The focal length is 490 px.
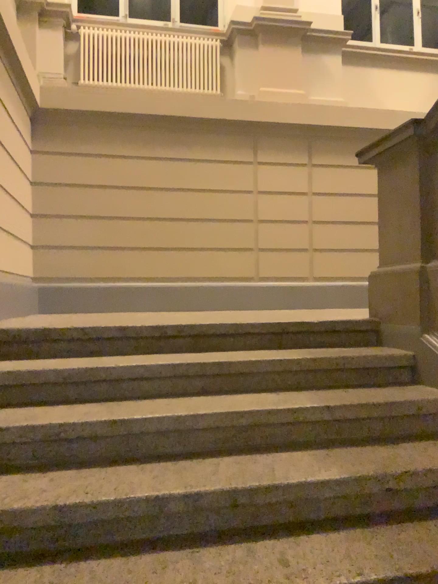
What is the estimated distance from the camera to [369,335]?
266cm

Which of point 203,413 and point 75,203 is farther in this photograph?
point 75,203

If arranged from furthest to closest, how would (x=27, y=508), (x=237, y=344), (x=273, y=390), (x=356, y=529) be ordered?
1. (x=237, y=344)
2. (x=273, y=390)
3. (x=356, y=529)
4. (x=27, y=508)

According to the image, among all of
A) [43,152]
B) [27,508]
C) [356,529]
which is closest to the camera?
[27,508]

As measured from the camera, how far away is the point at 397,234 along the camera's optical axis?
258cm

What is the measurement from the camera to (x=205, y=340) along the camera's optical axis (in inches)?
97.3

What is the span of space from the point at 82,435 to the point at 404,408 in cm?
130

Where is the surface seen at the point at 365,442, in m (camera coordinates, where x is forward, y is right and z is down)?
(1.96, 0.59, 0.63)

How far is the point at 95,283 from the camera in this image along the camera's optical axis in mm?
4707

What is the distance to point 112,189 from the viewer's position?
479 centimetres

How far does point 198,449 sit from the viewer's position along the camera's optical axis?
6.05ft

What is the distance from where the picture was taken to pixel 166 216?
492cm

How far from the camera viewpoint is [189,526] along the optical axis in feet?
4.99

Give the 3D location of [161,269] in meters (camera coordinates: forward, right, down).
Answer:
(4.89, -0.56, -0.16)

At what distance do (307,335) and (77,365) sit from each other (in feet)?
3.97

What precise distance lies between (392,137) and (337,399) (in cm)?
142

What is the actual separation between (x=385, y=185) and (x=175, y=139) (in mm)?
2885

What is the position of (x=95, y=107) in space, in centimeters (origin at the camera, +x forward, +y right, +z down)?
(478, -120, -175)

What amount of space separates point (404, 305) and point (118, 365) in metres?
1.46

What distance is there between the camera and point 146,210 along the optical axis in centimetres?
487

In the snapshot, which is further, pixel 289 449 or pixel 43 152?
pixel 43 152

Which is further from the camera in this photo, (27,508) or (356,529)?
(356,529)

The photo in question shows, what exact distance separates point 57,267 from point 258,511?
11.8 feet
